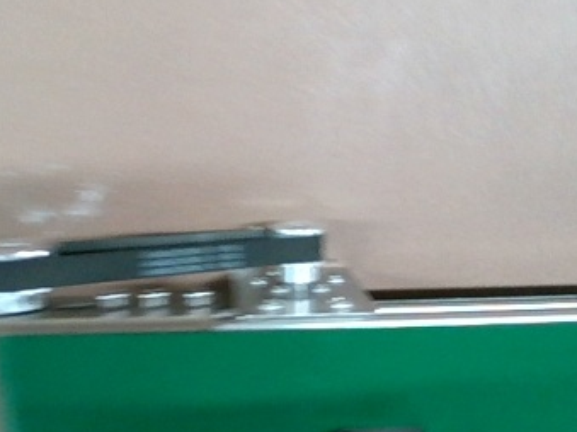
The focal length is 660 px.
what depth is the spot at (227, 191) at 27.9 cm
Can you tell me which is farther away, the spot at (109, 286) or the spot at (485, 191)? the spot at (485, 191)
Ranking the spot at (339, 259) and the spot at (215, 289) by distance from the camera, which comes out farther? the spot at (339, 259)
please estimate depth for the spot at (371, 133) 28.2 cm
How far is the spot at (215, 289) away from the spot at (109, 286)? 3.8 cm
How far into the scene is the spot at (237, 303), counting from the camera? 23.3 cm
